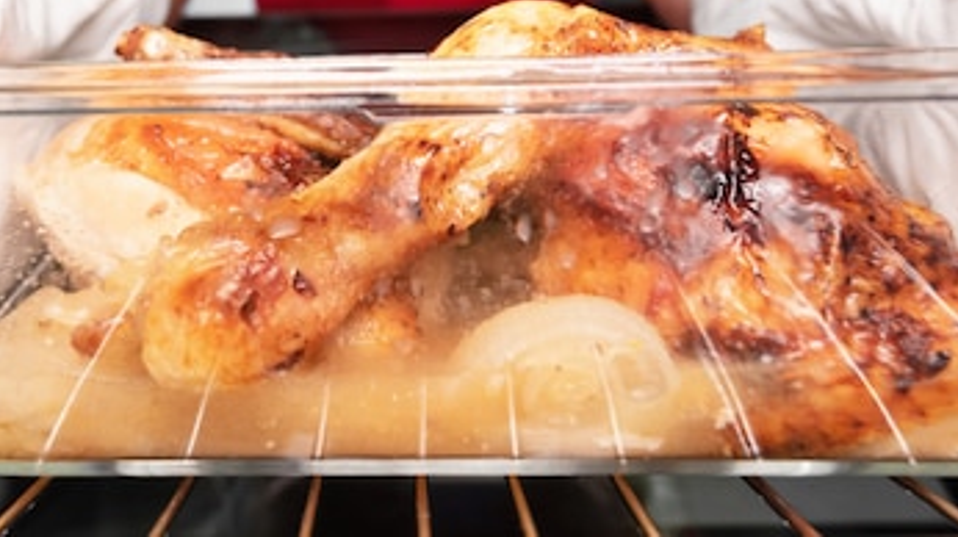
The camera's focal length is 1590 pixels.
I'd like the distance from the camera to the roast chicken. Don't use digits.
Thirty-nine centimetres.
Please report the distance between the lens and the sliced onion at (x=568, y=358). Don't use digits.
Thirty-eight centimetres.
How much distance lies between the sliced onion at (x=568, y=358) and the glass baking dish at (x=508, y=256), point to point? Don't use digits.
Three centimetres.
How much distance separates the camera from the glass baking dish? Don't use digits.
Forty centimetres.
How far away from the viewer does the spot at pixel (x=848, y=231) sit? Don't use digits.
Thirty-nine centimetres.
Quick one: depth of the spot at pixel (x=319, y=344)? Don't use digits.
Thirty-nine centimetres.
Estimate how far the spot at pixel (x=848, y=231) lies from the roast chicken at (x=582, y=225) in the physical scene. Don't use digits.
Seven centimetres.
